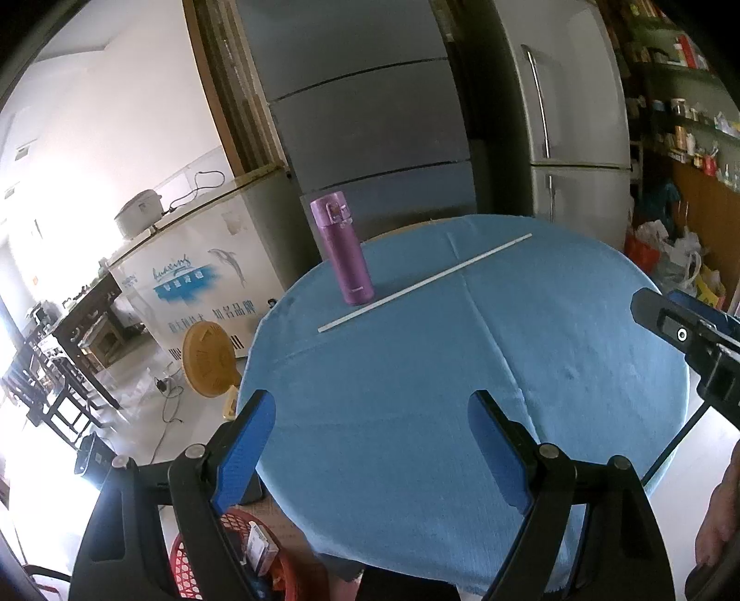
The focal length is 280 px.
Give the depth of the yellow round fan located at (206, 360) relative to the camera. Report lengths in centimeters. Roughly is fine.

Approximately 102 centimeters

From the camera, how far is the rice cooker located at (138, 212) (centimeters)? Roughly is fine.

Approximately 98 centimeters

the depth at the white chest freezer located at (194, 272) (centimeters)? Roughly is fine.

Approximately 109 centimeters

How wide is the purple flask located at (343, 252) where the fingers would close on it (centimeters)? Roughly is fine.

Approximately 6 centimeters

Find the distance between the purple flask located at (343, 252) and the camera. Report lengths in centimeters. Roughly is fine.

Approximately 49 centimeters

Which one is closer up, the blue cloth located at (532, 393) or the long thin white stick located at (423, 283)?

The blue cloth

